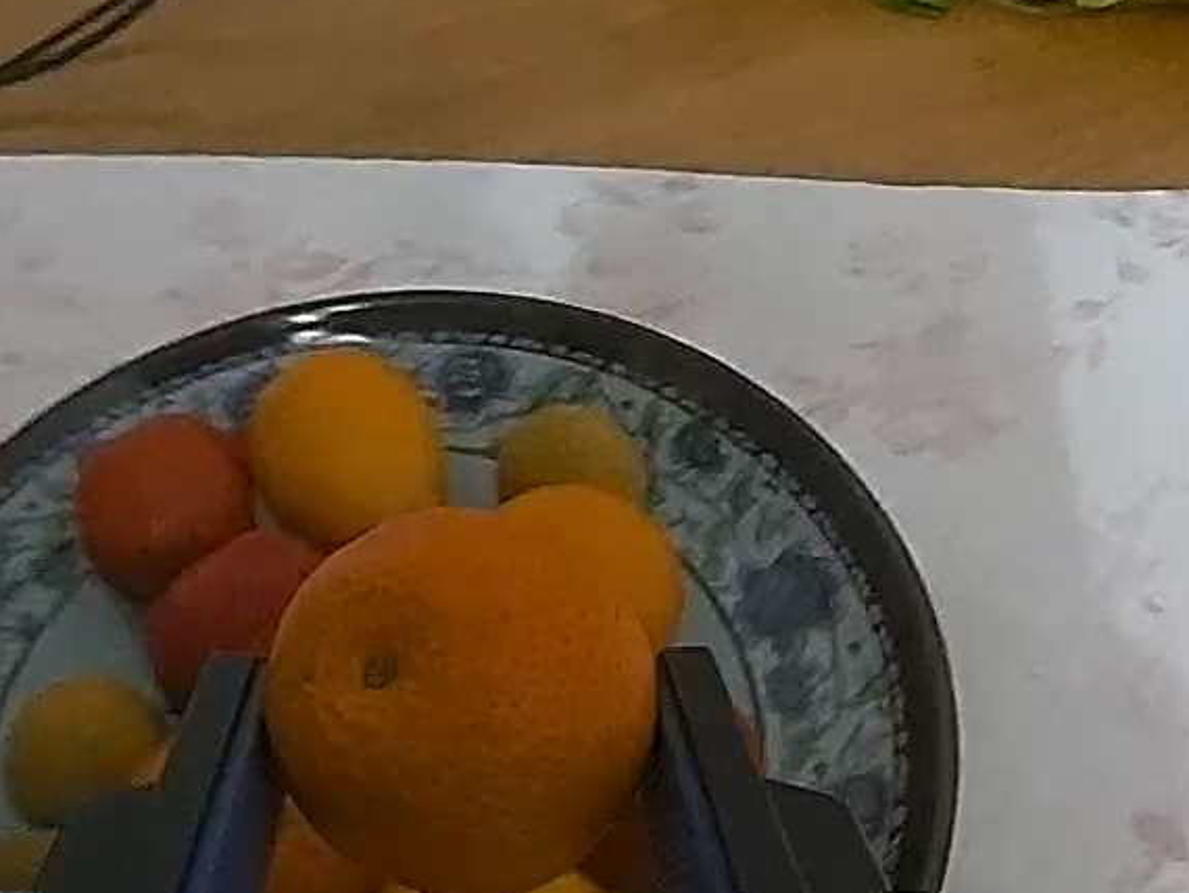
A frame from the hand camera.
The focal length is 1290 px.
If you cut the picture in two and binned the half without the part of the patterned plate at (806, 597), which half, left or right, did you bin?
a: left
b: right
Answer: a
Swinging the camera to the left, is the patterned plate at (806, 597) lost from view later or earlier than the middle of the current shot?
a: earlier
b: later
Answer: a
